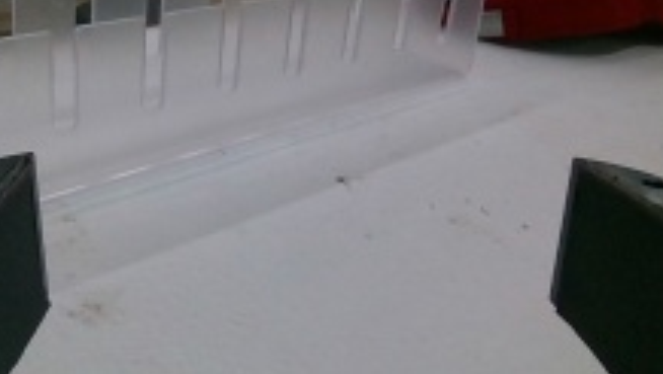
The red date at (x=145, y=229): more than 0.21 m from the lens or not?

not in frame

What's the range from the camera to the spot at (x=491, y=16), in m? Digits only.

0.50

What's the distance from my viewpoint to the spot at (x=114, y=323), in m? Digits only.

0.20

What depth does the camera see the rack at (x=199, y=56) at, in m? Digits only.

0.27

